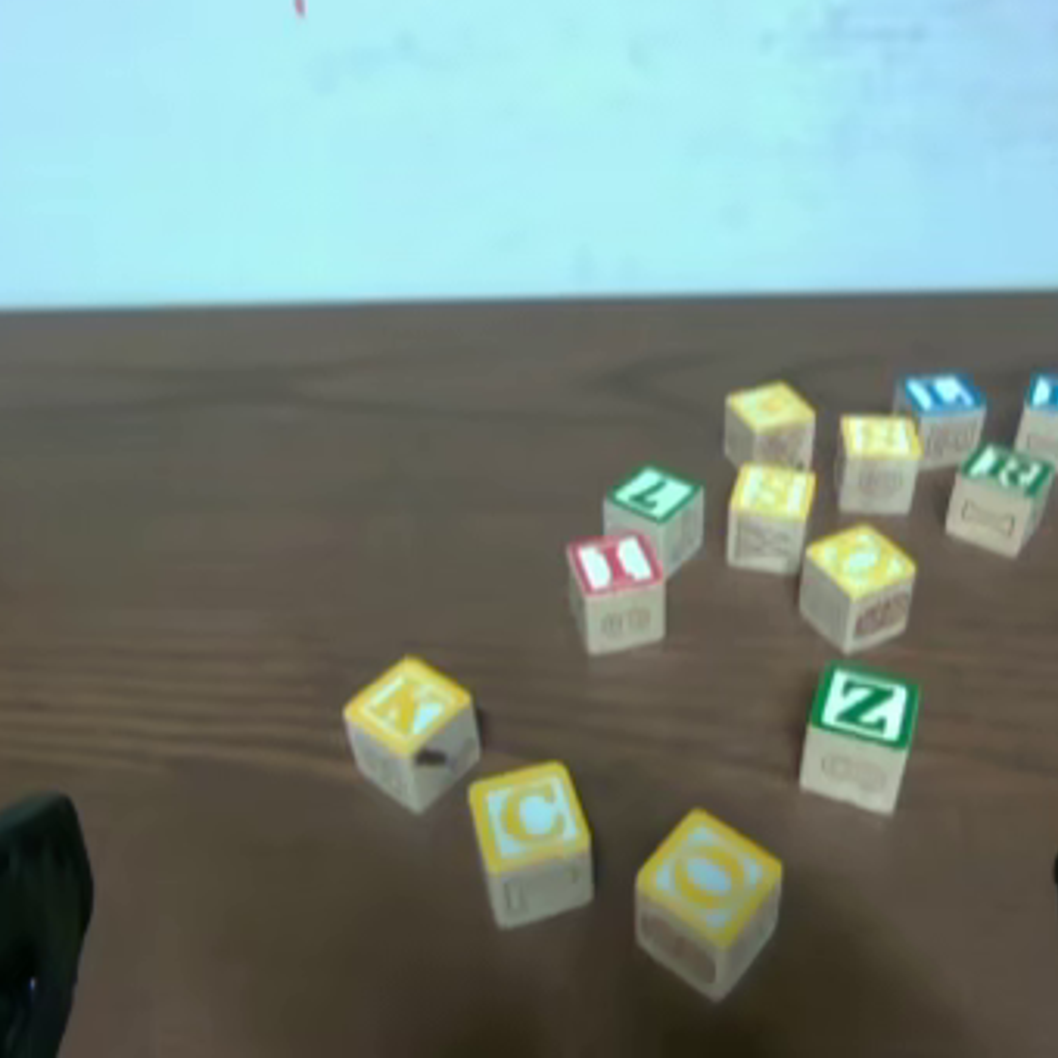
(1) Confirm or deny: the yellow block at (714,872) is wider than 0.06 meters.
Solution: No.
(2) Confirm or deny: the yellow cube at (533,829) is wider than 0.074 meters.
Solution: No.
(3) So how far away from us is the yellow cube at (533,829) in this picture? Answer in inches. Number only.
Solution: 11.1
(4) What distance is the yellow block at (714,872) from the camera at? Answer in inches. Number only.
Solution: 10.5
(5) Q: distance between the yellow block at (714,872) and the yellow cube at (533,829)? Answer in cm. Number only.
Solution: 5.1
